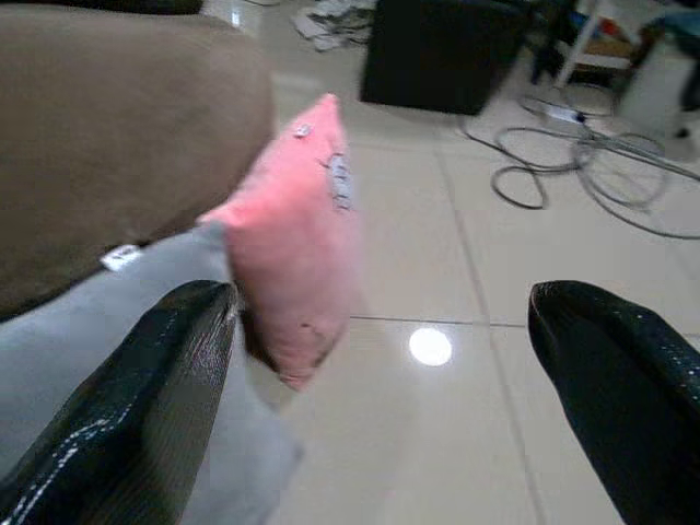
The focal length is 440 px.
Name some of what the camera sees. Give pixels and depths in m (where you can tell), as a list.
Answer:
- grey pillow (121,317)
- pink pillow (296,242): 0.512 m

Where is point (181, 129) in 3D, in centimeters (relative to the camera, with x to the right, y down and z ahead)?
(-18.2, -14.1, 48.5)

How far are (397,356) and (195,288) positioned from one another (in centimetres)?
70.7

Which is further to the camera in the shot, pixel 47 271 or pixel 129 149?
pixel 129 149

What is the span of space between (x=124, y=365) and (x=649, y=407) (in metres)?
0.078

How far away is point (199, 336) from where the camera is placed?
77 millimetres

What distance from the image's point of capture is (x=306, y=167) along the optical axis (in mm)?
520

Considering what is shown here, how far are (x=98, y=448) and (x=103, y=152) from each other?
0.444 meters

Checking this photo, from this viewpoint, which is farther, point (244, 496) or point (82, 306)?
point (244, 496)

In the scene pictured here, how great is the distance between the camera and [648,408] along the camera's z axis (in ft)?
0.220

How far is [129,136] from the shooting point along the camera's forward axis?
17.78 inches

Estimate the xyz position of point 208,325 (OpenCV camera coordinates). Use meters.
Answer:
(-0.026, 0.012, 0.083)

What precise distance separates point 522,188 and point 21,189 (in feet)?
3.445

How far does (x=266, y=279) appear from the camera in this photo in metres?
0.502

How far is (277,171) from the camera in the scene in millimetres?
503

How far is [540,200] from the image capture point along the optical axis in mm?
1115

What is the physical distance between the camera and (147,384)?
6.2cm
